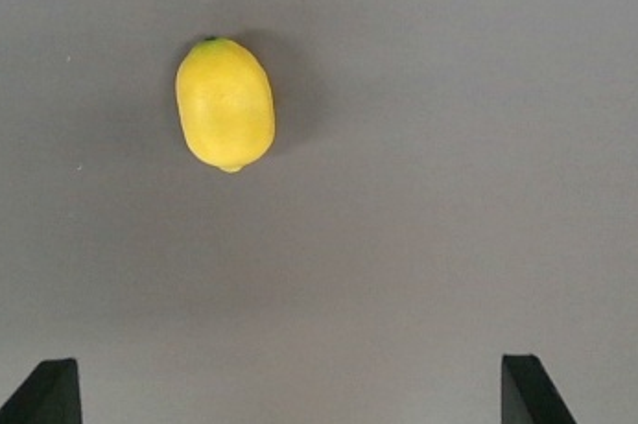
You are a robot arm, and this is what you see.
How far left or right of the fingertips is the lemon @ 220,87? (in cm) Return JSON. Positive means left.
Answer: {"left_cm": 6.0}
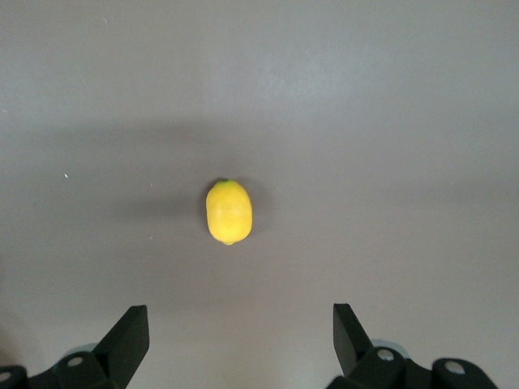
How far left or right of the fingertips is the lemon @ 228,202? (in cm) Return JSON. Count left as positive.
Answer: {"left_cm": 2.9}
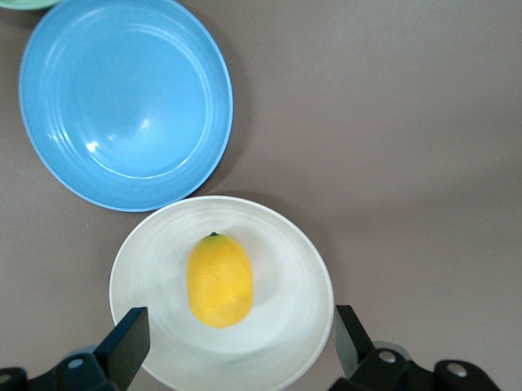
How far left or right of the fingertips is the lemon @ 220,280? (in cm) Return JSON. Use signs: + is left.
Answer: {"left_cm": 2.3}
